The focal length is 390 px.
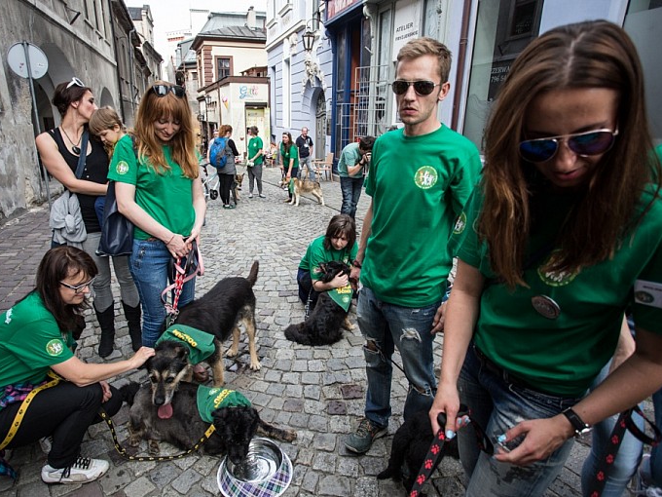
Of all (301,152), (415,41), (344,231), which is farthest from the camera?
(301,152)

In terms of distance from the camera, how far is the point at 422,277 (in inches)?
85.0

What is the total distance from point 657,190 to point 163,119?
2751 mm

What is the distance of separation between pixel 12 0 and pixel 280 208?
840 centimetres

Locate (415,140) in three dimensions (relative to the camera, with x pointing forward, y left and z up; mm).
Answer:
(2107, -449, 577)

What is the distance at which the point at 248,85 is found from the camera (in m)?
30.3

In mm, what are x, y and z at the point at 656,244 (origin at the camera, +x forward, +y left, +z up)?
(978, -793, 11)

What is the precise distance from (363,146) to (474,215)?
6.99m

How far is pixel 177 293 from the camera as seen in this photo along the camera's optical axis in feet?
10.2

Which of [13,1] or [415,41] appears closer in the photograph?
[415,41]

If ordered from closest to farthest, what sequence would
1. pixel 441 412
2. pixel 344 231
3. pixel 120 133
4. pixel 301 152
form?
pixel 441 412
pixel 120 133
pixel 344 231
pixel 301 152

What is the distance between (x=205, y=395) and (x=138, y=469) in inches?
24.1

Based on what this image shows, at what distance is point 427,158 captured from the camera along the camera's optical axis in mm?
2059

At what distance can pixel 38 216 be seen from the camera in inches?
358

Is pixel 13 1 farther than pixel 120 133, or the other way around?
pixel 13 1

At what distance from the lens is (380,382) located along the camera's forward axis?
2.59 meters

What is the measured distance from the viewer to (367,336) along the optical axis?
2532 millimetres

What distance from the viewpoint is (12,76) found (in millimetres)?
9255

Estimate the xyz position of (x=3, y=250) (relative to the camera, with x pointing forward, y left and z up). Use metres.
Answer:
(6.62, 5.71, -0.04)

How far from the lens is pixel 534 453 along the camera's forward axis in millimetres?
1206

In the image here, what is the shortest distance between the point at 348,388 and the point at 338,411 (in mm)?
319

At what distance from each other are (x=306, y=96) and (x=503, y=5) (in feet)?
43.0
